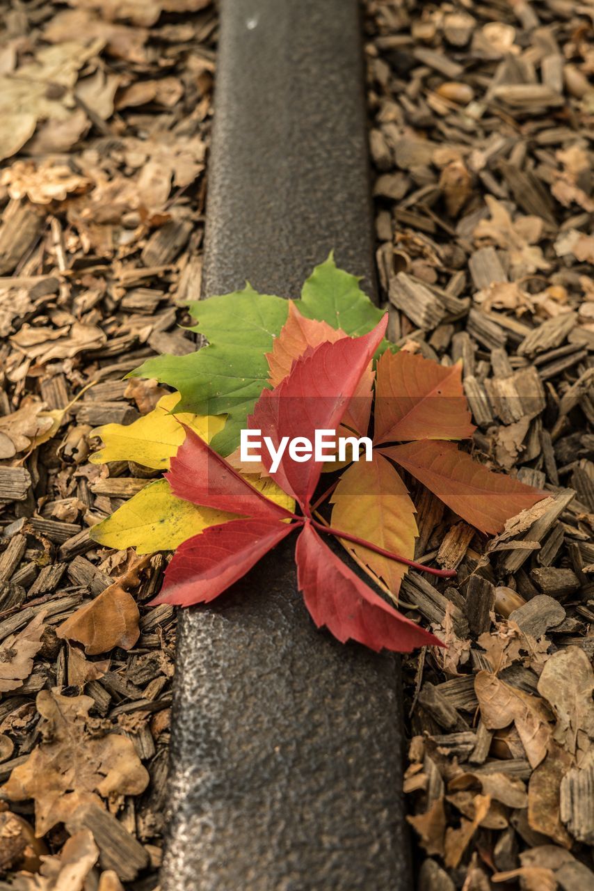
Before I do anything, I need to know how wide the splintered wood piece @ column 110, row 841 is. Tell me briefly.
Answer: Maybe 1.2 centimeters.
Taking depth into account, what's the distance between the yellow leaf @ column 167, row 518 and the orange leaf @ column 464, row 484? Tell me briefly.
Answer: Best guess: 11.6 centimeters.
